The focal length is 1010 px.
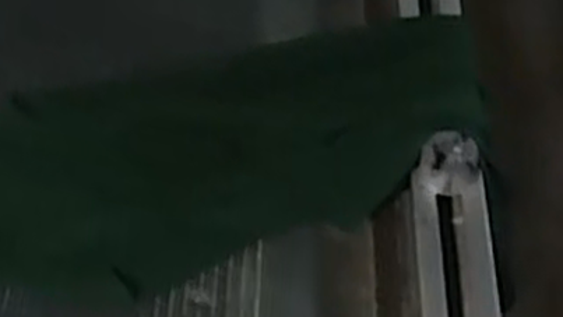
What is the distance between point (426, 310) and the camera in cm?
68.0

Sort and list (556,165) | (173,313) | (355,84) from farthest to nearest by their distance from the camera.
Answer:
1. (556,165)
2. (355,84)
3. (173,313)

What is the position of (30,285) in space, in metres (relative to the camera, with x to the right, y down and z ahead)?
(-0.182, 0.092, 0.721)

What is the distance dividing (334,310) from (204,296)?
88.3 centimetres

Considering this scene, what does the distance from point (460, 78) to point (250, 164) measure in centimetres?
17.8

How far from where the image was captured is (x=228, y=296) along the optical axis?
71.9 centimetres

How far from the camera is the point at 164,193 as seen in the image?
0.77 metres

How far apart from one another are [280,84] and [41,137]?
0.664 ft

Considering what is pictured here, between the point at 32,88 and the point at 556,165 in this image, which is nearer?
the point at 32,88

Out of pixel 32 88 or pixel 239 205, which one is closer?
pixel 239 205

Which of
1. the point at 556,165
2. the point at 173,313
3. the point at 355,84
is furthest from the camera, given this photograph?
the point at 556,165

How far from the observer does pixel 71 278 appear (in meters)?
0.72

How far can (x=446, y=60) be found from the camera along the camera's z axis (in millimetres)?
812

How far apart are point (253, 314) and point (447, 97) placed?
0.748ft

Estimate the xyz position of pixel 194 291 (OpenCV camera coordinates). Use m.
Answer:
(-0.062, 0.095, 0.720)

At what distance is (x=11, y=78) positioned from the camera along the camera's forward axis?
839 millimetres

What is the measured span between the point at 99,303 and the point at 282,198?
154 mm

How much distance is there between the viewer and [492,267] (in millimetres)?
741

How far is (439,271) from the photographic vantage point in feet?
2.30

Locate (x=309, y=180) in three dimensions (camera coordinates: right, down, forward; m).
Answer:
(0.021, 0.017, 0.755)

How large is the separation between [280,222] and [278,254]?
2.4cm

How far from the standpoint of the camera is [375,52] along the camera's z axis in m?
0.82
